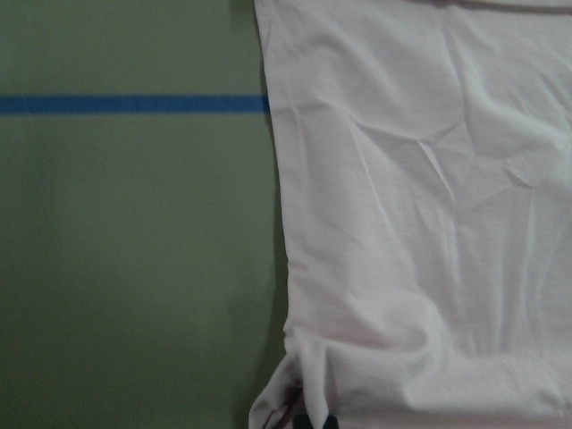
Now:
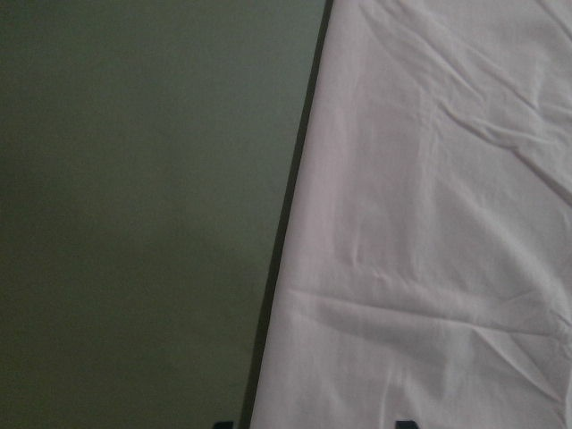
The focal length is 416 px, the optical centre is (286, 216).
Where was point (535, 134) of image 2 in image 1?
out of view
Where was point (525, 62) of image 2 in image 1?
out of view
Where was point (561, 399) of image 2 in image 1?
out of view
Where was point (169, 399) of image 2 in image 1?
out of view
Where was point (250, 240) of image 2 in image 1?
out of view
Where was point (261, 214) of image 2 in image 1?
out of view
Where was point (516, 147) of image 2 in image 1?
out of view
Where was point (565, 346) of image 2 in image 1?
out of view
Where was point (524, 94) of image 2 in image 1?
out of view
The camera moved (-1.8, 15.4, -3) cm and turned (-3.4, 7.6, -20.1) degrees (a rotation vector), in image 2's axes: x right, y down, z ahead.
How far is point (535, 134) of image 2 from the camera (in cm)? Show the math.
Match in image 1: out of view, so can't triangulate
Estimated depth ≈ 27.0 cm
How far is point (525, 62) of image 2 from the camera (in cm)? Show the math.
Match in image 1: out of view, so can't triangulate
Estimated depth ≈ 27.3 cm
